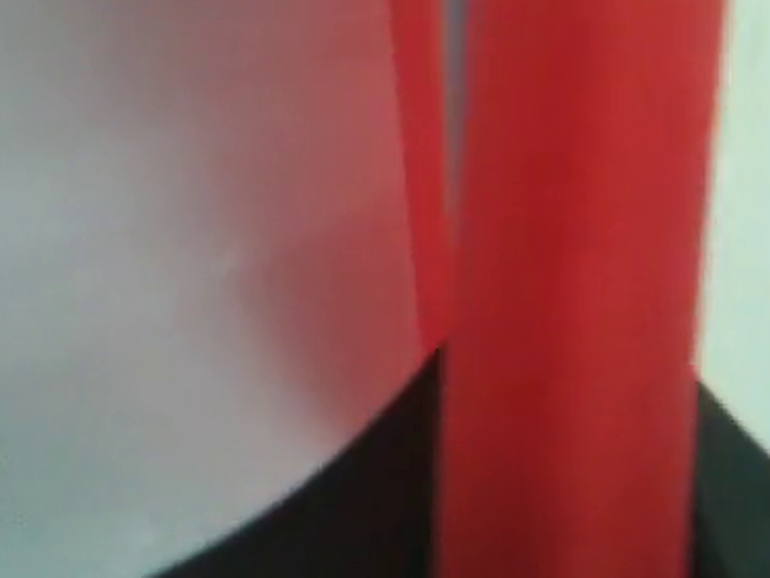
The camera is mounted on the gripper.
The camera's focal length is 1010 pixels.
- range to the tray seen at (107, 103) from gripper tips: 6.8 cm
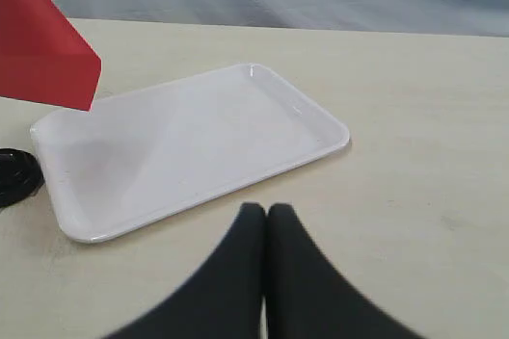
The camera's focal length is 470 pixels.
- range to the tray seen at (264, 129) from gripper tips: 34.9 cm
